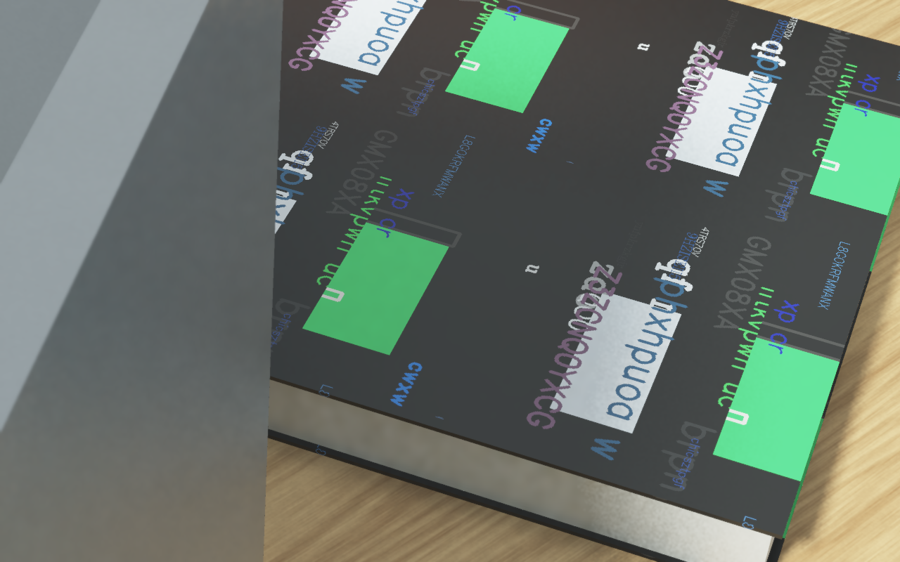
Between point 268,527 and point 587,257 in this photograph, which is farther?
point 587,257

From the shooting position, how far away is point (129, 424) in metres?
0.275

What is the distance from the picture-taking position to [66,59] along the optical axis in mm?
321

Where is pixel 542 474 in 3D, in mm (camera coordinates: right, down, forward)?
(18, 38, 435)

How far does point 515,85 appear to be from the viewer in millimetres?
518

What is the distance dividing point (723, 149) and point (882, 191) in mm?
36

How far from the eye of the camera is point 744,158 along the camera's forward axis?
50.4 cm

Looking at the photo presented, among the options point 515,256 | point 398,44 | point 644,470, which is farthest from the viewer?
point 398,44

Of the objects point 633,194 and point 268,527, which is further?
point 633,194

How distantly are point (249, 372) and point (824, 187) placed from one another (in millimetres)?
189

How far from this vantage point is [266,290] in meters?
0.354

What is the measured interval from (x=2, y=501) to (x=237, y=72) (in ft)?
0.301

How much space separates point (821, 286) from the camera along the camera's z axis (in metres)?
0.474

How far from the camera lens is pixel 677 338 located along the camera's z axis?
18.07 inches

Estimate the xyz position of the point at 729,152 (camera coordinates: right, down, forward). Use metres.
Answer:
(0.063, -0.029, 0.506)

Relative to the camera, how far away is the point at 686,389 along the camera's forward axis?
1.471 feet

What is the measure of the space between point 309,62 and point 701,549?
15.5cm

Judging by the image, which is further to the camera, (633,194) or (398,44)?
(398,44)

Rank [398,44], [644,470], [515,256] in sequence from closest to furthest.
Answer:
[644,470], [515,256], [398,44]

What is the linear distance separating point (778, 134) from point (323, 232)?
11.0 centimetres

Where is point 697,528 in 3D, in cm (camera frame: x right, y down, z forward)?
(4.7, 4.7, 43.0)

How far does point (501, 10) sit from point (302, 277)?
0.108m

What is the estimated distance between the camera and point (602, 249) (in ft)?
1.567
